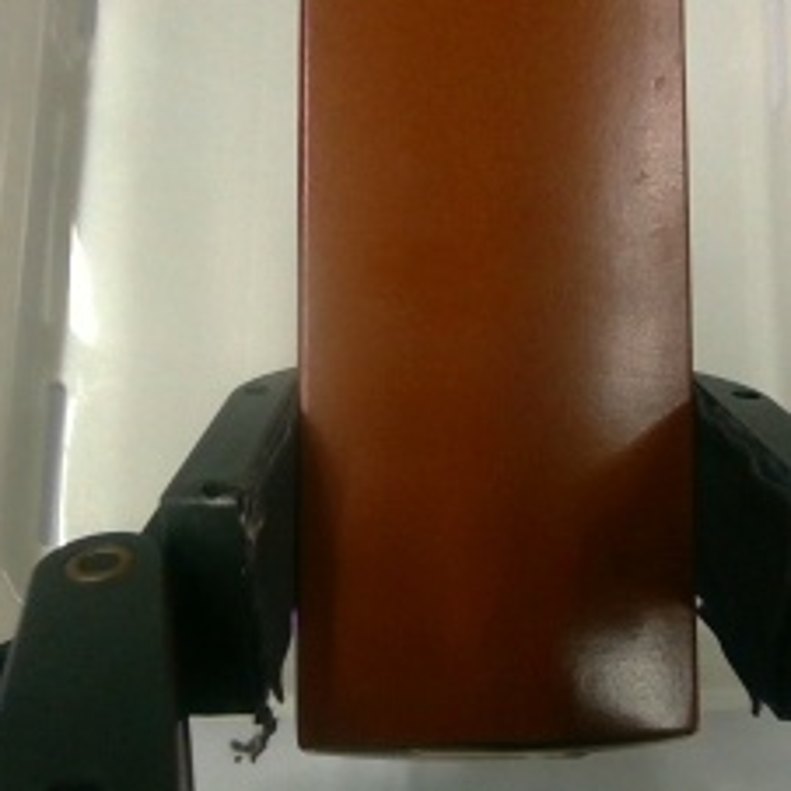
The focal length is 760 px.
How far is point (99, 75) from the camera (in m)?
0.177
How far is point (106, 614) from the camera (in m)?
0.060
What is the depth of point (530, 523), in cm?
8.7
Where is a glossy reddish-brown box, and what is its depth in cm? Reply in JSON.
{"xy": [495, 586], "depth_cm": 8.6}
